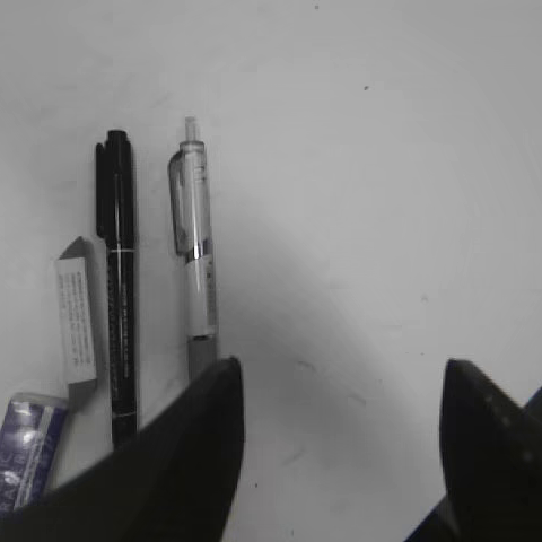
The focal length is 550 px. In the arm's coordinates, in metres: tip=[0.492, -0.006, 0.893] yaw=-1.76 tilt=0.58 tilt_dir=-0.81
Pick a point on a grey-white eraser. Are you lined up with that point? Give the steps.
Grey-white eraser: at (77, 322)
Going straight down, the gripper lands at: (230, 349)
Error right in the picture: about -0.059 m
Error up in the picture: about 0.012 m
Picture right, in the arm's axes = (cos(yaw), sin(yaw)) = (cos(-1.76), sin(-1.76)) = (-0.188, -0.982)
Picture up, in the arm's axes = (-sin(yaw), cos(yaw)) = (0.982, -0.188)
Move = error right * picture right + error up * picture up = -0.059 * (-0.188, -0.982) + 0.012 * (0.982, -0.188) = (0.023, 0.056) m
Goal = tip + move = (0.492, -0.006) + (0.023, 0.056) = (0.515, 0.050) m
Distance to move = sqrt(0.023^2 + 0.056^2) = 0.061 m
Lined up (within 0.02 m)? 0.061 >= 0.02, so no
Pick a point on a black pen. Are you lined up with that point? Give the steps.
Black pen: at (119, 283)
Going straight down, the gripper lands at: (230, 349)
Error right in the picture: about -0.046 m
Error up in the picture: about 0.027 m
Picture right, in the arm's axes = (cos(yaw), sin(yaw)) = (cos(-1.76), sin(-1.76)) = (-0.188, -0.982)
Picture up, in the arm's axes = (-sin(yaw), cos(yaw)) = (0.982, -0.188)
Move = error right * picture right + error up * picture up = -0.046 * (-0.188, -0.982) + 0.027 * (0.982, -0.188) = (0.035, 0.040) m
Goal = tip + move = (0.492, -0.006) + (0.035, 0.040) = (0.527, 0.034) m
Distance to move = sqrt(0.035^2 + 0.040^2) = 0.053 m
Lined up (within 0.02 m)? 0.053 >= 0.02, so no
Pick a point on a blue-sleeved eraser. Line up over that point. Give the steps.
Blue-sleeved eraser: at (19, 457)
Going straight down, the gripper lands at: (230, 349)
Error right in the picture: about -0.076 m
Error up in the picture: about -0.036 m
Picture right, in the arm's axes = (cos(yaw), sin(yaw)) = (cos(-1.76), sin(-1.76)) = (-0.188, -0.982)
Picture up, in the arm's axes = (-sin(yaw), cos(yaw)) = (0.982, -0.188)
Move = error right * picture right + error up * picture up = -0.076 * (-0.188, -0.982) + (-0.036) * (0.982, -0.188) = (-0.021, 0.081) m
Goal = tip + move = (0.492, -0.006) + (-0.021, 0.081) = (0.471, 0.075) m
Distance to move = sqrt((-0.021)^2 + 0.081^2) = 0.084 m
Lined up to begin with (within 0.02 m)? 0.084 >= 0.02, so no
